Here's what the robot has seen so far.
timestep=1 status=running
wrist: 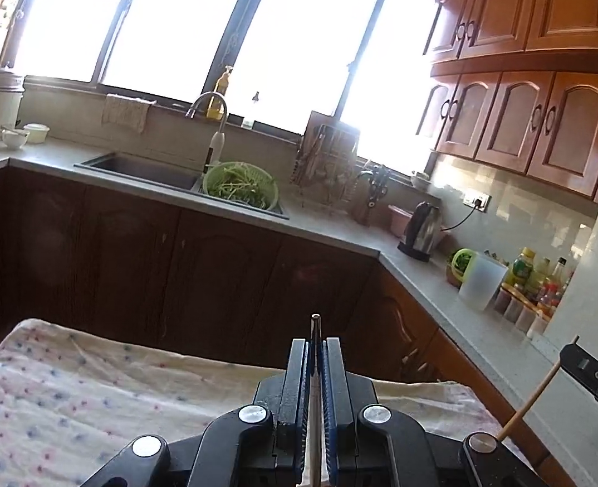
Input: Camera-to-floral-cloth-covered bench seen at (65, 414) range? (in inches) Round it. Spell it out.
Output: eleven inches
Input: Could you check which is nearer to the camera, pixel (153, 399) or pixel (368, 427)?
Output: pixel (368, 427)
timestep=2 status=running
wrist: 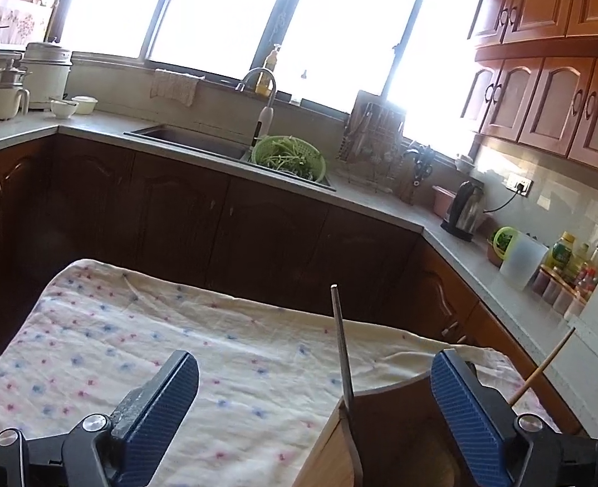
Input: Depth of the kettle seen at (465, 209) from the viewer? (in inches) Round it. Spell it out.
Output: fifty inches
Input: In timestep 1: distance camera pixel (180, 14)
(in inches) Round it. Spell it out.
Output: fifty-seven inches
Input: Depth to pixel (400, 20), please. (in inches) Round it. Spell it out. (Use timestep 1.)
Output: sixty-five inches
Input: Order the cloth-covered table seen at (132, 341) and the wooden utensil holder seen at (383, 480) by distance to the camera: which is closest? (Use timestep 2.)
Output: the wooden utensil holder
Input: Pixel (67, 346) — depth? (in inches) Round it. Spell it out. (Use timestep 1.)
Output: fourteen inches
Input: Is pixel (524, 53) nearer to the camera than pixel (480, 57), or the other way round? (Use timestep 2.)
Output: pixel (524, 53)
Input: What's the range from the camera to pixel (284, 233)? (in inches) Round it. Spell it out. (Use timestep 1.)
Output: forty-six inches
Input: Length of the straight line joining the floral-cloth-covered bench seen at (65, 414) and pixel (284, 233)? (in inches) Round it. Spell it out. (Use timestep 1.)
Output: thirty-seven inches
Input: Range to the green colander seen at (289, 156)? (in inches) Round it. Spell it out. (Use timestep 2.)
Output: fifty-four inches
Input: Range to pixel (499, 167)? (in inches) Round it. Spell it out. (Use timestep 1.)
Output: forty-three inches
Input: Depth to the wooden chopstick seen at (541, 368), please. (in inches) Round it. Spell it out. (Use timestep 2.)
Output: eight inches
